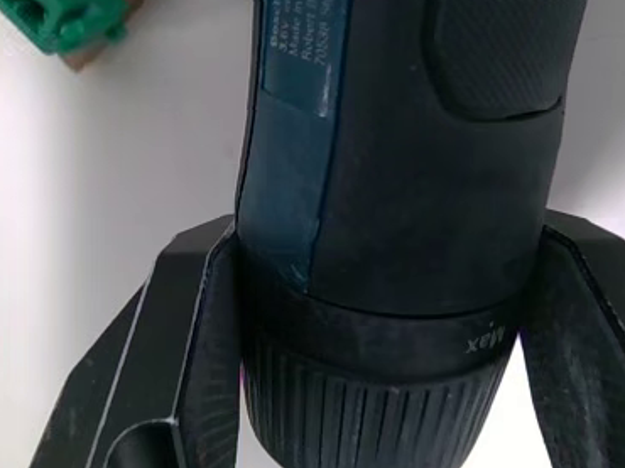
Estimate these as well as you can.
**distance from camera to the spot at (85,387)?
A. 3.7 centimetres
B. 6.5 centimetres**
B

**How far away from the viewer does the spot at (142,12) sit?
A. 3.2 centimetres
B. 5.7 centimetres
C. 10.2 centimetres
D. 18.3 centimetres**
C

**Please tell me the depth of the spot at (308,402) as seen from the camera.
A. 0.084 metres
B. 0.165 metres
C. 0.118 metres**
A

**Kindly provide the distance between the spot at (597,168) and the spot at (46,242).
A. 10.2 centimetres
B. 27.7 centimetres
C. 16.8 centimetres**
A

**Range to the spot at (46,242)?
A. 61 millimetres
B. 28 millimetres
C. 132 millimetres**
C

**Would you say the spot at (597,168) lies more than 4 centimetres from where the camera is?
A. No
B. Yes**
B

